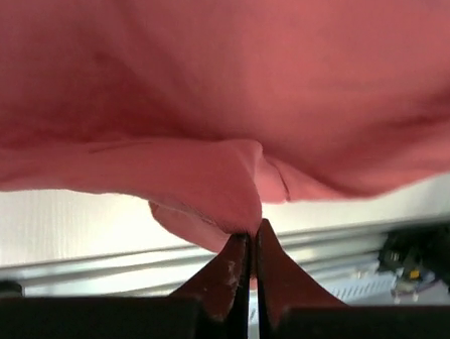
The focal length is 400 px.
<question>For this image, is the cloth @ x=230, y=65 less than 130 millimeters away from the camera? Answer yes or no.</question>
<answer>no</answer>
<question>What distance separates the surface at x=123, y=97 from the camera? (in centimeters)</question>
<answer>27.0 centimeters</answer>
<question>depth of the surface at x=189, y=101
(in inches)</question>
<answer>11.3 inches</answer>
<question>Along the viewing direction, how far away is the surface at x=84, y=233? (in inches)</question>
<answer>12.3 inches</answer>
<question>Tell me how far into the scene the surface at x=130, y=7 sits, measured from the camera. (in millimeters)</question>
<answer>244 millimeters</answer>
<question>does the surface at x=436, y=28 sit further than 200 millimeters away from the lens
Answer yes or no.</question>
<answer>yes</answer>
